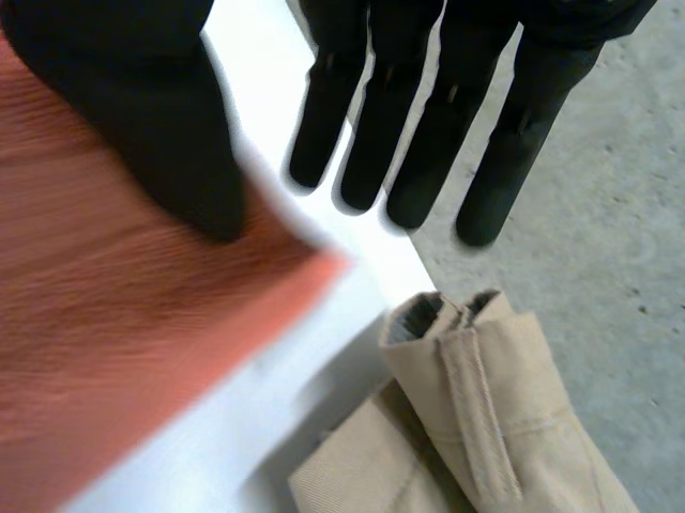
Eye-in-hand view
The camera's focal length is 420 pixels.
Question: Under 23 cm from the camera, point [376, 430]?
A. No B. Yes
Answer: B

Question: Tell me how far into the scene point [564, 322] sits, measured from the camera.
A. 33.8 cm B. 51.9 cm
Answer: B

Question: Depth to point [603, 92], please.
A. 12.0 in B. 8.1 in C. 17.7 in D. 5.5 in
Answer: C

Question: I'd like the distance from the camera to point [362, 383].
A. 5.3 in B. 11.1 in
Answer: B

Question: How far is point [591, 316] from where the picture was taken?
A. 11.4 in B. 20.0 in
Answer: B

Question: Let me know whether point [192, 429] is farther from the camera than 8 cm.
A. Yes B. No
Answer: A

